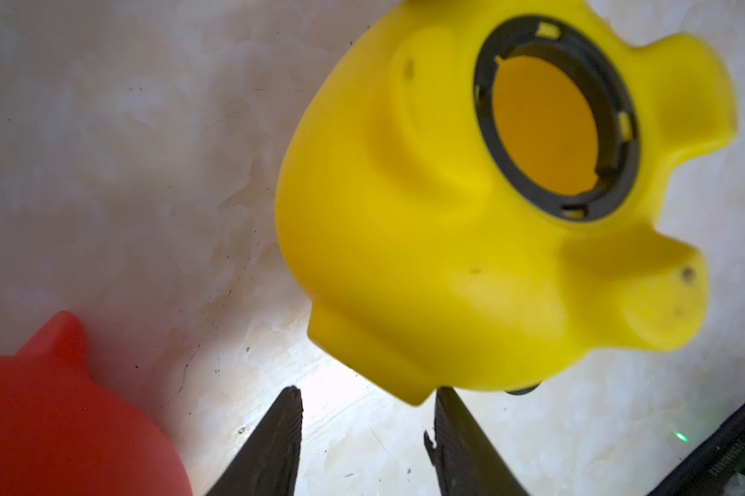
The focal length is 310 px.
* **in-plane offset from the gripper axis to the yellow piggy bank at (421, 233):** right: 1.2 cm / up: 5.9 cm
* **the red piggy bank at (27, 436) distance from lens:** 7.8 cm
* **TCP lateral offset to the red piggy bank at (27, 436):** left: 8.4 cm
